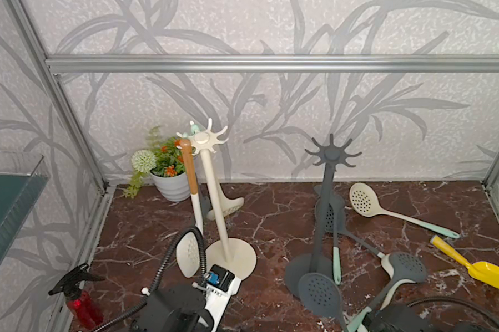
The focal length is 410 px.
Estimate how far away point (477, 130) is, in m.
1.139
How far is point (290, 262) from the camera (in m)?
1.049
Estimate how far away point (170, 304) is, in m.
0.486
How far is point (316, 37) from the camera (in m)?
0.936
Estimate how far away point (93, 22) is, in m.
0.901
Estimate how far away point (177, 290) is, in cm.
52.4
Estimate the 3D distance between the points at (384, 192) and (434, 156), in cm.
18.1
